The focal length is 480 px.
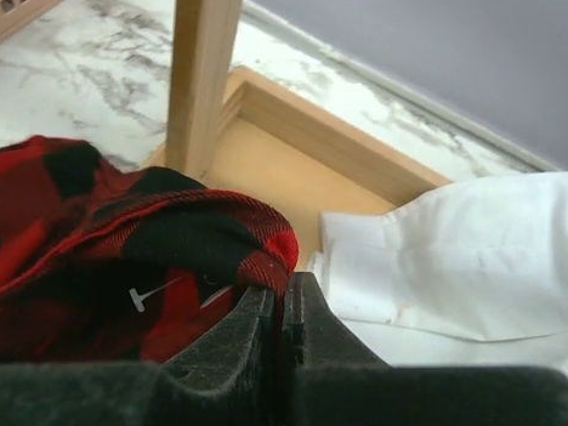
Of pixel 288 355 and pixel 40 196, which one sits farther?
pixel 40 196

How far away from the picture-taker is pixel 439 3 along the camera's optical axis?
0.475 meters

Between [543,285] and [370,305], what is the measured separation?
0.136 m

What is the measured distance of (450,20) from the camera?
1.582ft

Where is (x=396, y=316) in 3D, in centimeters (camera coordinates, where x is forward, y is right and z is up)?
(37.3, 8.9, -8.2)

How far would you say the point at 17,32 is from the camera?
1.498 ft

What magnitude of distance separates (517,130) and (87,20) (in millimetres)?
477

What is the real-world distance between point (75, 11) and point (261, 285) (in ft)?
1.538

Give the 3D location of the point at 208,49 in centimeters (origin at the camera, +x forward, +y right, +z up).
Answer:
(26.0, -4.1, 8.8)

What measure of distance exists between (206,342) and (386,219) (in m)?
0.348

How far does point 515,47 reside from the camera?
18.64 inches

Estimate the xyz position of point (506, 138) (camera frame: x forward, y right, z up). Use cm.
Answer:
(54.6, 26.0, 8.7)

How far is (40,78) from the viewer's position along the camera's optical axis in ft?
1.428

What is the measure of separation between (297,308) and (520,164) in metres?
0.503

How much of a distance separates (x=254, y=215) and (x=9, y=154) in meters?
0.157

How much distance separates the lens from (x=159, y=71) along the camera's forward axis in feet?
1.550

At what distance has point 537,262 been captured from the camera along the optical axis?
374 mm

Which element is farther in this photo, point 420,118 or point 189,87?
point 420,118

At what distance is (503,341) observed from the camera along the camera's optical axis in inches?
13.66

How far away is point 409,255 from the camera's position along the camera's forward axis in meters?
0.397

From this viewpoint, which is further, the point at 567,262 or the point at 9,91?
the point at 9,91

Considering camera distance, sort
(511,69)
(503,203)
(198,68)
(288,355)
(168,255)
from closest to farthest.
1. (288,355)
2. (168,255)
3. (198,68)
4. (503,203)
5. (511,69)

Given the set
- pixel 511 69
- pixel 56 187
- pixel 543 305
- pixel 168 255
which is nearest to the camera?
pixel 168 255
